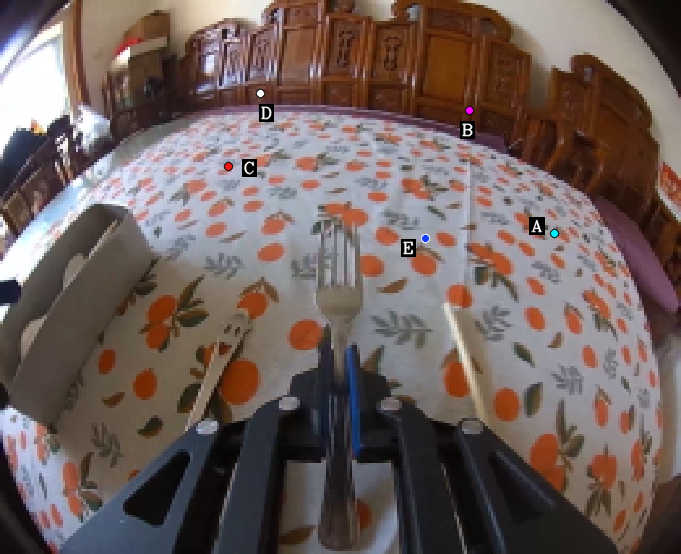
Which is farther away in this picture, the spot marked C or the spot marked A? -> The spot marked C.
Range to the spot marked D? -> 1.083 m.
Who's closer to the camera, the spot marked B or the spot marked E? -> The spot marked E.
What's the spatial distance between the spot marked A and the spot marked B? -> 0.903 m.
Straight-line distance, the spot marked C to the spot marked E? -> 0.280 m.
